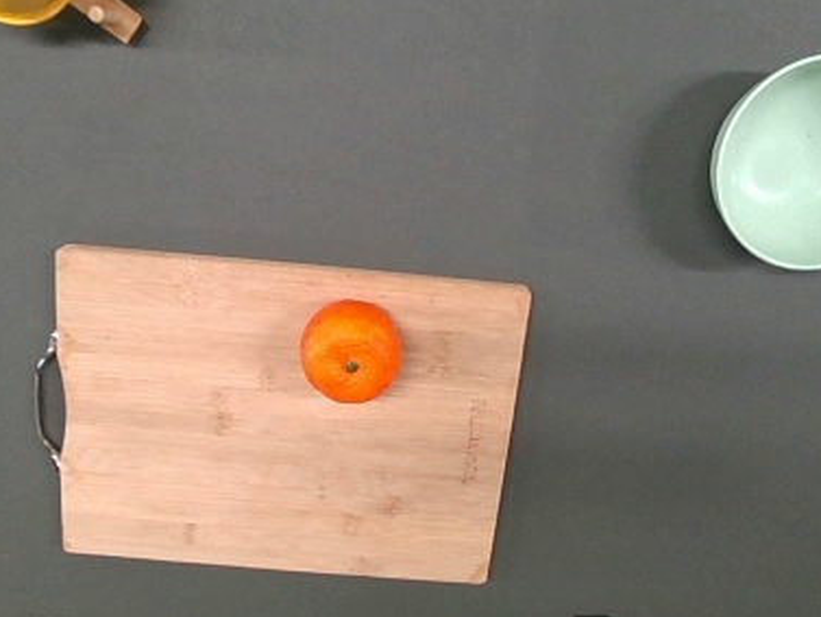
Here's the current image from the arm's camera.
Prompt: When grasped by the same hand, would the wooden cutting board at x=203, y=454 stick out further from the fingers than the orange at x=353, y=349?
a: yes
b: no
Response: a

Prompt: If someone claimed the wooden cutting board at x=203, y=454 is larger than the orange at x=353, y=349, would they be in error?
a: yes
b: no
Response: b

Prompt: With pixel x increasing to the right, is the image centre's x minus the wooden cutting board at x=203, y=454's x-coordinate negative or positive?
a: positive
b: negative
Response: a

